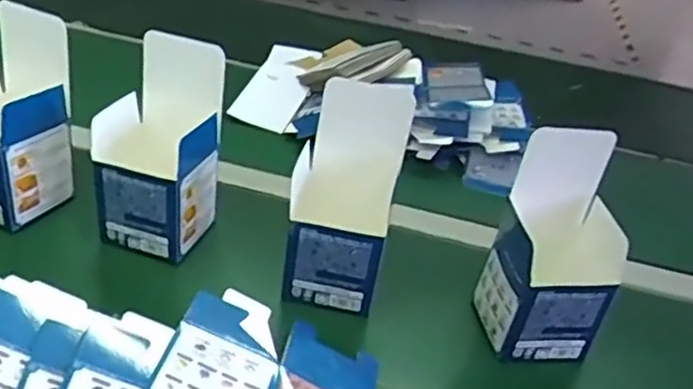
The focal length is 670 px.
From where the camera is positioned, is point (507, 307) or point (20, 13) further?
point (20, 13)

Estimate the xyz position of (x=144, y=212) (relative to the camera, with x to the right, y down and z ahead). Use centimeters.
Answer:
(-18.0, 1.6, 59.7)

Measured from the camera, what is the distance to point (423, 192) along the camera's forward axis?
2.515 feet

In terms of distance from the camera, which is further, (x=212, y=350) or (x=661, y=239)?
(x=661, y=239)

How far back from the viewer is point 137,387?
0.431 meters

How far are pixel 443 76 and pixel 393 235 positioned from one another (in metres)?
0.288

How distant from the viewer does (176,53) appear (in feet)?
1.992

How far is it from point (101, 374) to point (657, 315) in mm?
537

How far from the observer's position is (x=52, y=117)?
623 millimetres

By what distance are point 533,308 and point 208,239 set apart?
321mm

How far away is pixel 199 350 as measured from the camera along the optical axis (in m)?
0.473

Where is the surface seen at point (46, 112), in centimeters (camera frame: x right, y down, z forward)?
(-27.6, -7.5, 61.7)

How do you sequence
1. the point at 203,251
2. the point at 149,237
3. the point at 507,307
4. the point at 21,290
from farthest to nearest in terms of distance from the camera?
the point at 203,251 > the point at 149,237 > the point at 507,307 > the point at 21,290

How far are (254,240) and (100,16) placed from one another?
1.052m

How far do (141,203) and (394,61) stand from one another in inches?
18.53

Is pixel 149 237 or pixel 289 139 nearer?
pixel 149 237

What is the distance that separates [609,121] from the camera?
54.36 inches

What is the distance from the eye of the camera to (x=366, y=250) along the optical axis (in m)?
0.556

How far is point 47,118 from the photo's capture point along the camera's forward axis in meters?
0.618

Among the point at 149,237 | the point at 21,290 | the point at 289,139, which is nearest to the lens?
the point at 21,290

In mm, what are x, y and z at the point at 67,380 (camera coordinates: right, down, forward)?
(-172, 115, 415)

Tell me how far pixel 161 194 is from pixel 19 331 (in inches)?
7.01

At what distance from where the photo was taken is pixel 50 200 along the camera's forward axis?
64.8 cm
